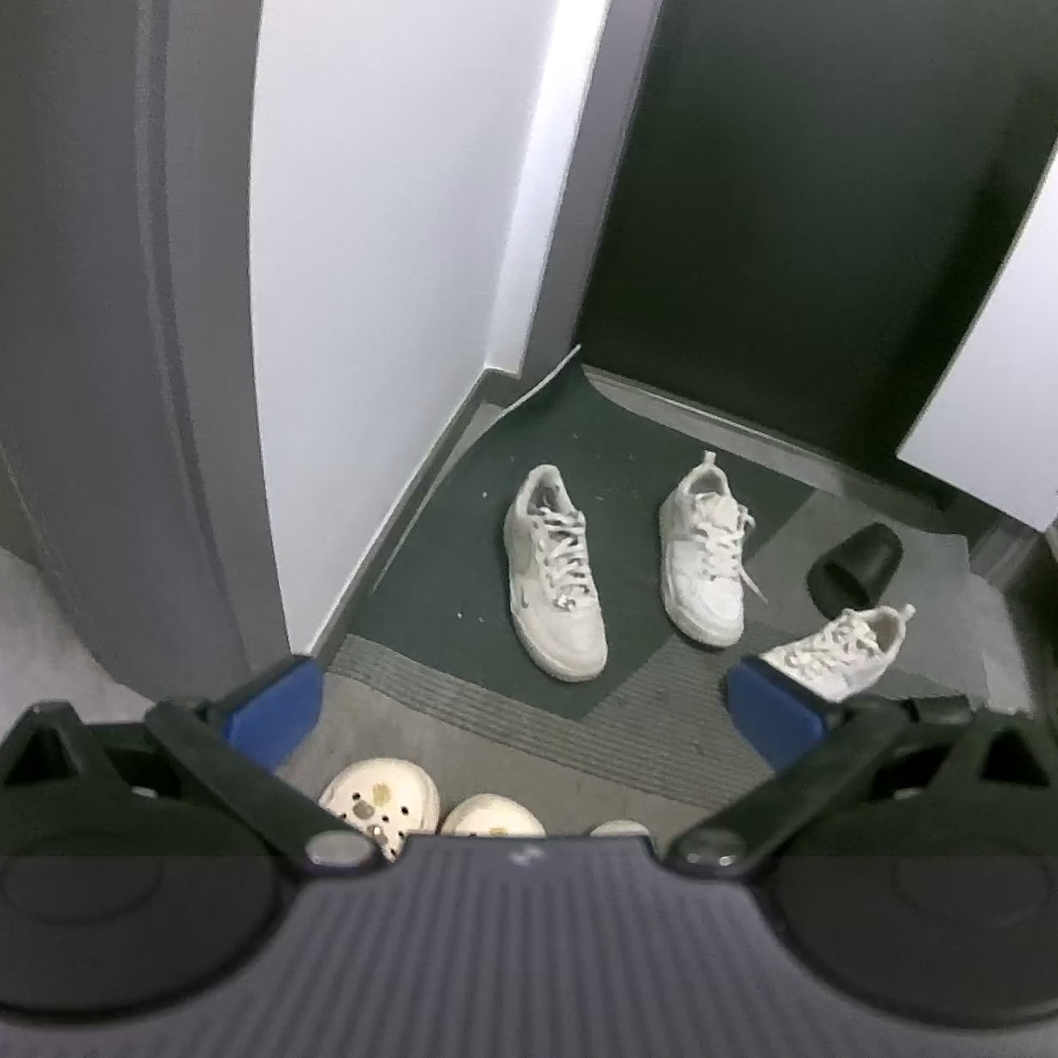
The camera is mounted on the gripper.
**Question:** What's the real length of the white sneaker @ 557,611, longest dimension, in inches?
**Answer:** It comes to about 10.7 in.

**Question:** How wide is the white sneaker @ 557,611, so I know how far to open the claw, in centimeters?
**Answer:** I'd say 9.9 cm.

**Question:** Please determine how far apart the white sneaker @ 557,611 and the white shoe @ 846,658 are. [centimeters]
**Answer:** Somewhere around 37.3 cm.

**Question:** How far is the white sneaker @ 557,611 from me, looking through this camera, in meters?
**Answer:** About 0.724 m.

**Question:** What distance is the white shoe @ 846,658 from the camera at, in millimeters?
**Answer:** I'd say 712 mm.

